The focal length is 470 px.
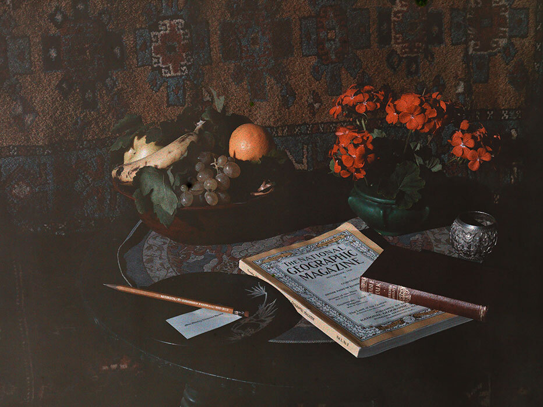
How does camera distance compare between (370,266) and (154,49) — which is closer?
(370,266)

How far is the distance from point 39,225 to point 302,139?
2.71 ft

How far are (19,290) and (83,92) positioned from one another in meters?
0.56

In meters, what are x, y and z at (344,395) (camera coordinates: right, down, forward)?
(0.09, 0.24, 0.59)

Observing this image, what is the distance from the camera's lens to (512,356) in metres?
0.72

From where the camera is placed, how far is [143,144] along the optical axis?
2.95 feet

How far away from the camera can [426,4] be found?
4.26 ft

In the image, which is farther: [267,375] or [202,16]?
[202,16]

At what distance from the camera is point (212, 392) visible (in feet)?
2.64

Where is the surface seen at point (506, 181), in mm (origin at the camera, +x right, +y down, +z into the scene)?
(740, -68, 1475)

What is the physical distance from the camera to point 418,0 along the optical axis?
1.28m

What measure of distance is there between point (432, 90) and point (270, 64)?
483 mm

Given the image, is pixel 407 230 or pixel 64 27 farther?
pixel 64 27

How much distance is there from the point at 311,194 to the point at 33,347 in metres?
0.78

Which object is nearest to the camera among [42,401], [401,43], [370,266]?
[370,266]

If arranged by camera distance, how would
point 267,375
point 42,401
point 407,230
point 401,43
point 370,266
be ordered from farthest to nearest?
1. point 401,43
2. point 42,401
3. point 407,230
4. point 370,266
5. point 267,375

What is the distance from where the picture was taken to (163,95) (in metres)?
1.34

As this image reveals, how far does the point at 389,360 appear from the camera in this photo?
61 centimetres

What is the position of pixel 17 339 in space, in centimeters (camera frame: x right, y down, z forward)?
(-62, 33, 115)

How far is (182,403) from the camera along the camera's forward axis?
0.85 meters

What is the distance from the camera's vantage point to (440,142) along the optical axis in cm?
144

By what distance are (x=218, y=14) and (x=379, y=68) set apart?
479mm

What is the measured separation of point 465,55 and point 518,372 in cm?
85
